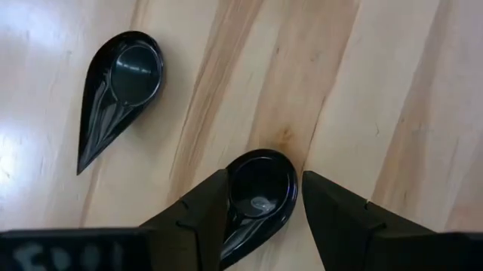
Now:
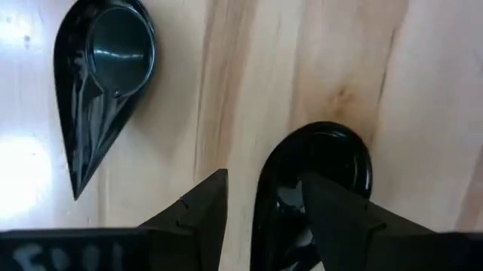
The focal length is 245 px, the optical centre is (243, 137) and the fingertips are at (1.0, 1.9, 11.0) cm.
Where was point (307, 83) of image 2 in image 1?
[263, 120]
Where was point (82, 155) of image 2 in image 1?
[91, 142]
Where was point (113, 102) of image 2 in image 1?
[122, 108]
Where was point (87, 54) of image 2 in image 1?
[111, 73]
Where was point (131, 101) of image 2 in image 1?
[136, 110]
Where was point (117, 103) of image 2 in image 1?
[124, 110]
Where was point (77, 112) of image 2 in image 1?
[95, 110]
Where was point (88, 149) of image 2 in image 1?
[96, 139]
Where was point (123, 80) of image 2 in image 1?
[132, 95]
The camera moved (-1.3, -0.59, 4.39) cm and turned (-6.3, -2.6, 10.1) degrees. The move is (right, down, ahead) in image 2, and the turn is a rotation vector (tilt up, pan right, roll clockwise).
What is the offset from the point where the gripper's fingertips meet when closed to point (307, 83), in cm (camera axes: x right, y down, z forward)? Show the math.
Match in image 1: (263, 120)
Lens distortion: small
With the camera's turn undone = (263, 120) rotated by (6.3, 2.6, -10.1) degrees = (269, 88)
Parallax in x = 269 − 307 = -38 px
Pixels from centre = 269 − 243 = 26 px
Depth = (focal length × move right − pixels from centre × move ahead) ÷ parallax = (245 × (-1.3) − 26 × 4.39) ÷ (-38) = (-318.5 − 114.14) ÷ (-38) = -432.64 ÷ (-38) = 11.4 cm
Right of the camera = (x − centre x) × depth ÷ focal length = (307 − 243) × 11.4 ÷ 245 = 3.0 cm
Down from the camera = (y − centre y) × depth ÷ focal length = (83 − 137) × 11.4 ÷ 245 = -2.5 cm
Offset = (right, down, depth) − fingertips = (3.0, -2.5, 11.4) − (1.0, 1.9, 11.0) = (2.0, -4.4, 0.4) cm
Would the fingertips close on that exact spot? no
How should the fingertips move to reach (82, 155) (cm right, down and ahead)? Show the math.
Match in image 1: (91, 142)
Lens distortion: small
With the camera's turn undone = (91, 142) rotated by (6.3, 2.6, -10.1) degrees = (107, 140)
Parallax in x = 107 − 82 = 25 px
Pixels from centre = 107 − 243 = -136 px
Depth = (focal length × move right − pixels from centre × move ahead) ÷ parallax = (245 × (-1.3) − (-136) × 4.39) ÷ 25 = (-318.5 − (-597.04)) ÷ 25 = 278.54 ÷ 25 = 11.1 cm
Right of the camera = (x − centre x) × depth ÷ focal length = (82 − 243) × 11.1 ÷ 245 = -7.3 cm
Down from the camera = (y − centre y) × depth ÷ focal length = (155 − 137) × 11.1 ÷ 245 = 0.8 cm
Offset = (right, down, depth) − fingertips = (-7.3, 0.8, 11.1) − (1.0, 1.9, 11.0) = (-8.3, -1.1, 0.1) cm
Would the fingertips close on that exact spot? no
